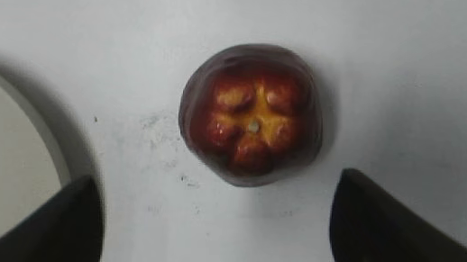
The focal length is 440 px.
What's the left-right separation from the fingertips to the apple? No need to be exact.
14 mm right.
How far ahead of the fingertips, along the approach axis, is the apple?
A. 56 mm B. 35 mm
A
